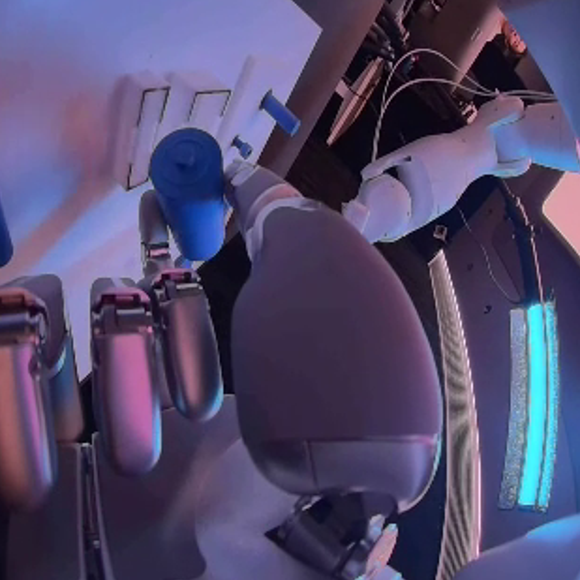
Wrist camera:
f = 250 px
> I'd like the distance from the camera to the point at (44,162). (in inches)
2.7 in
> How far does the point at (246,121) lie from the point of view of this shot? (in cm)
22.8 cm
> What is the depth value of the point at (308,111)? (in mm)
486 mm
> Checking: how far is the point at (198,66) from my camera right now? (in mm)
125 mm
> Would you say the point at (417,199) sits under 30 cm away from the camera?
no
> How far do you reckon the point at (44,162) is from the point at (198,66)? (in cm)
10.4 cm
